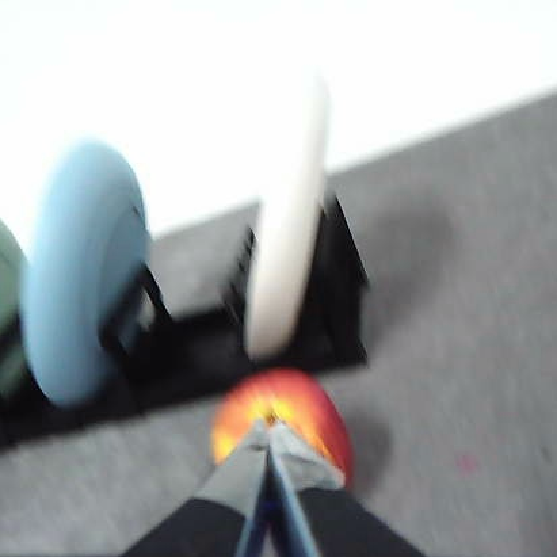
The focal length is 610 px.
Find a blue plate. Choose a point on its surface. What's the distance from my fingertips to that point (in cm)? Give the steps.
Where the fingertips would meet: pixel (269, 441), depth ≈ 13.4 cm
Blue plate: pixel (91, 237), depth ≈ 40.4 cm
Ahead = object depth - fingertip depth = 40.4 - 13.4 = 27.0 cm
Right of the fingertips ≈ -11.7 cm
Down from the fingertips ≈ -8.2 cm
Total distance = √(ahead² + right² + down²) = √(27.0² + (-11.7)² + (-8.2)²) = 30.5 cm
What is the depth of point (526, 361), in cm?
35.7
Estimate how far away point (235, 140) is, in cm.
76.4
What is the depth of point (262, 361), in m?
0.429
